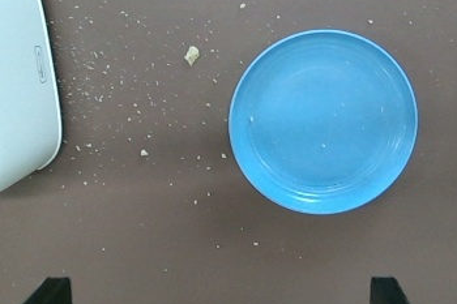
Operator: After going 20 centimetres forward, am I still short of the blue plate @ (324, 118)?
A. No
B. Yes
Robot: B.
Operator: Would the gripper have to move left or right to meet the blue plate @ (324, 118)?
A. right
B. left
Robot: A.
